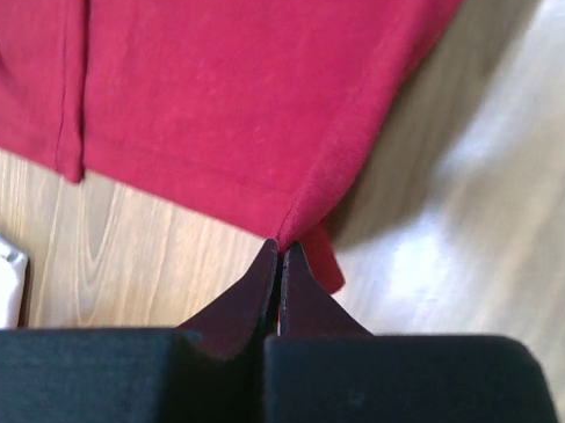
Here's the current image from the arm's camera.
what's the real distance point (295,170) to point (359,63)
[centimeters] 6.3
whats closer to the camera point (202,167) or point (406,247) point (406,247)
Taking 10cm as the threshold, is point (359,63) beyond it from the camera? Yes.
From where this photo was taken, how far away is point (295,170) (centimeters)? 23.6
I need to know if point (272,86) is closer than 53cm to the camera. Yes.
